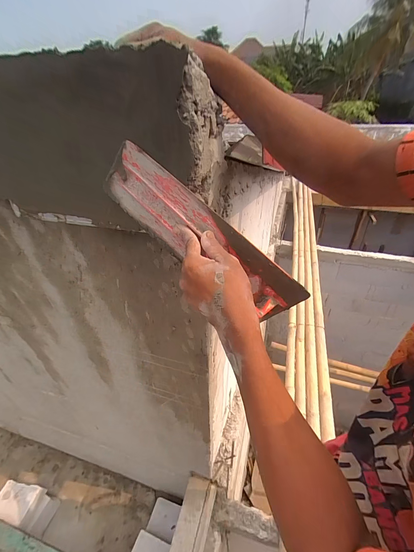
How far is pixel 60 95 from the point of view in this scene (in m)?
0.30

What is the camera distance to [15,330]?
0.84 meters

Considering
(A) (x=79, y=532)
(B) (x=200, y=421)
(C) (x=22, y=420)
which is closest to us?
(B) (x=200, y=421)

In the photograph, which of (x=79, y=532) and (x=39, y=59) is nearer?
(x=39, y=59)

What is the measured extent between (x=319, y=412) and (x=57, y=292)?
1373 mm

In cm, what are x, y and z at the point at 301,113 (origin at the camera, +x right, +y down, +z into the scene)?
(11.8, -20.2, 32.1)

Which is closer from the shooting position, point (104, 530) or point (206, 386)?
point (206, 386)

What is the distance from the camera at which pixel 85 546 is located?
139.7 cm

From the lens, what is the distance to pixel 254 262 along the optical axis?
33.8cm

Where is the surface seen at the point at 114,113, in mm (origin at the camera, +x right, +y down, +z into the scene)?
(-103, -181, 286)

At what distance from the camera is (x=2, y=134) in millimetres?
360

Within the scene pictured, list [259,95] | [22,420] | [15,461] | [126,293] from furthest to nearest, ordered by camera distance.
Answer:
[15,461] → [22,420] → [126,293] → [259,95]

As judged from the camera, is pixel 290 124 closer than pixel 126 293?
Yes

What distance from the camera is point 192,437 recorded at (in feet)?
2.88

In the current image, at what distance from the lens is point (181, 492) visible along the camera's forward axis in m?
1.42

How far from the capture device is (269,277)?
34.7 centimetres

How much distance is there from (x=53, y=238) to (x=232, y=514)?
124.8 centimetres

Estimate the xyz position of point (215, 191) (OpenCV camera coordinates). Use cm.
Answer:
(1.4, -13.5, 40.9)

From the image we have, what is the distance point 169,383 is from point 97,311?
279mm

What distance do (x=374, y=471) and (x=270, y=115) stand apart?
433 millimetres

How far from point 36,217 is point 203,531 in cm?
123.6

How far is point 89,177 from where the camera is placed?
1.159ft

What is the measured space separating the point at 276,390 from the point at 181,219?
0.23m
